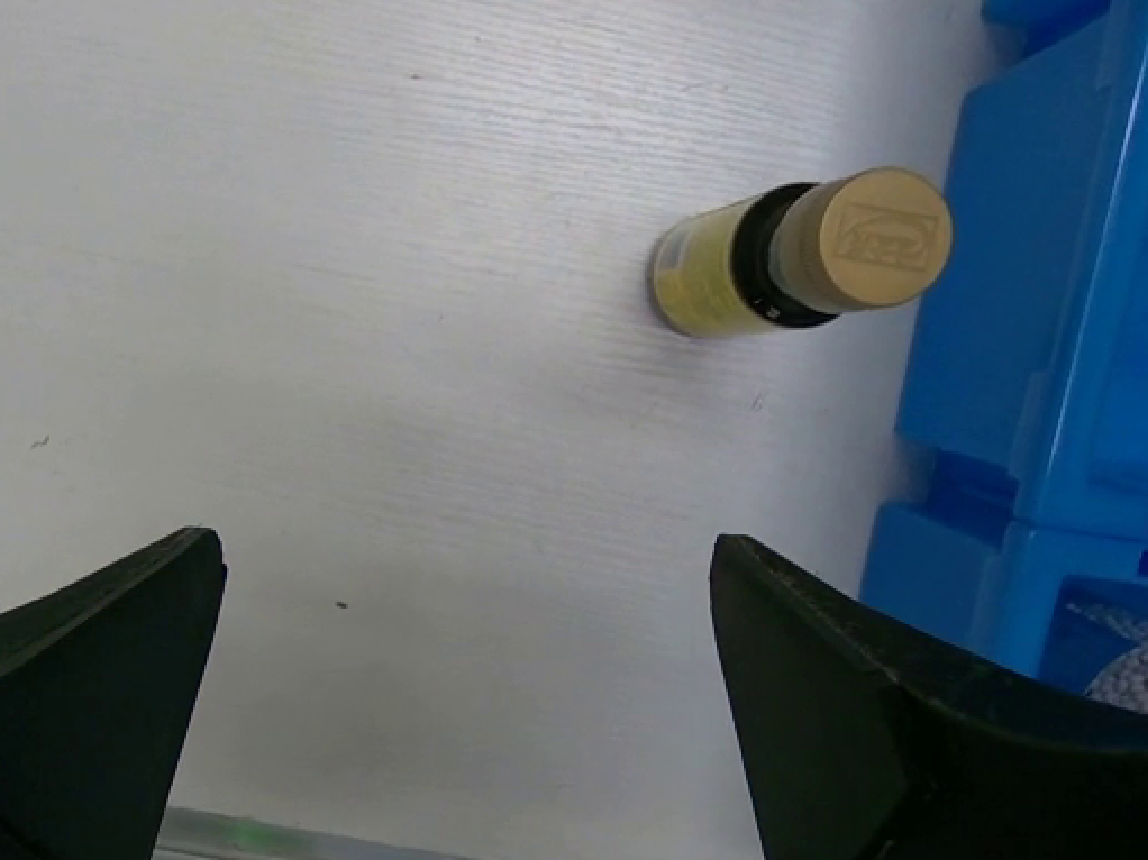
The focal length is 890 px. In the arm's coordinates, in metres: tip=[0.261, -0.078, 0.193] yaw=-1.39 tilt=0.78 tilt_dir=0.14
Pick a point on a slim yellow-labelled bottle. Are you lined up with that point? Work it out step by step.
Slim yellow-labelled bottle: at (803, 254)
Spot straight below the gripper: (461, 447)
Gap right in the image ≈ 0.071 m
Gap up in the image ≈ 0.055 m
Image right, in the arm's axes = (cos(yaw), sin(yaw)) = (cos(-1.39), sin(-1.39)) = (0.180, -0.984)
Image up, in the arm's axes = (-sin(yaw), cos(yaw)) = (0.984, 0.180)
Move = gap right × image right + gap up × image up = 0.071 × (0.180, -0.984) + 0.055 × (0.984, 0.180) = (0.067, -0.060) m
Target = tip + move = (0.261, -0.078) + (0.067, -0.060) = (0.328, -0.138) m
Distance to move = √(0.067² + (-0.060)²) = 0.090 m
Lined up (within 0.02 m)? 0.090 ≥ 0.02, so no
